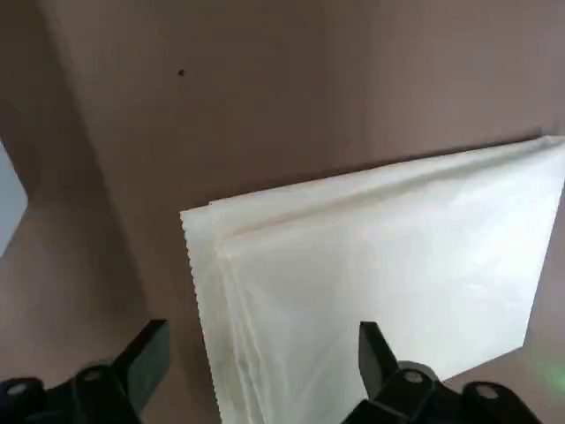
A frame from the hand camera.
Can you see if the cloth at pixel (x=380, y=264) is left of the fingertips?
No
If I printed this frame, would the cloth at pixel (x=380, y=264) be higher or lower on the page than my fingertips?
Higher
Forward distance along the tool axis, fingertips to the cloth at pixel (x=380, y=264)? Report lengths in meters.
0.128 meters
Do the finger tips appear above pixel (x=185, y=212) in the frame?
No
